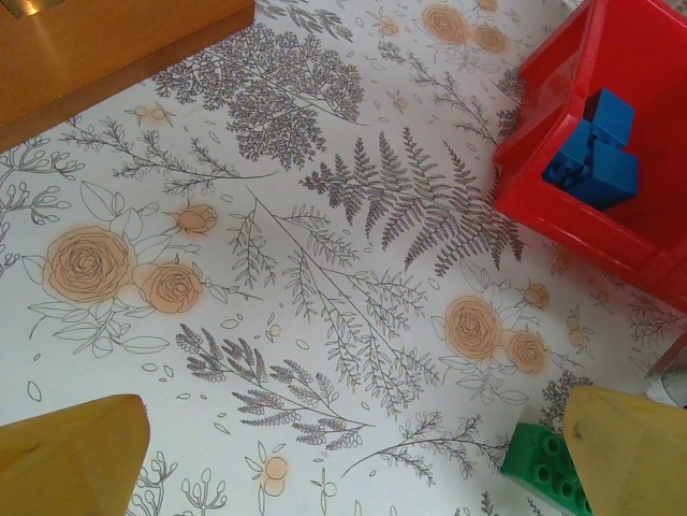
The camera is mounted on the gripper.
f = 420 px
[request] How far does the spot at <551, 474> lie from the point of view of this shot? Give it in cm. Leave out the unit.
[reply] 22.4
[request] From where the camera sits, does the spot at <657, 71> lie nearer than the spot at <447, 261>? (Y/N)
[reply] N
[request] How far off is the spot at <45, 216> from the spot at <243, 291>? Give it in cm. Leave out the unit.
[reply] 10.4
[request] Quick check: how far is the spot at <532, 31> from the spot at <145, 300>? Give it in cm. Leave out the unit.
[reply] 37.3
[request] Which one is more in the foreground, the spot at <45, 216> or the spot at <532, 31>?
[reply] spot at <45, 216>
[request] what is distance between the spot at <551, 474> and the spot at <447, 261>
Give it in cm. Leave out the unit.
[reply] 13.1
[request] Depth estimate for the spot at <145, 300>, please. Give it in cm. Leave out the unit.
[reply] 20.9
[request] Depth of the spot at <243, 291> from the viewer? Give it in cm. Leave out the unit.
[reply] 22.5
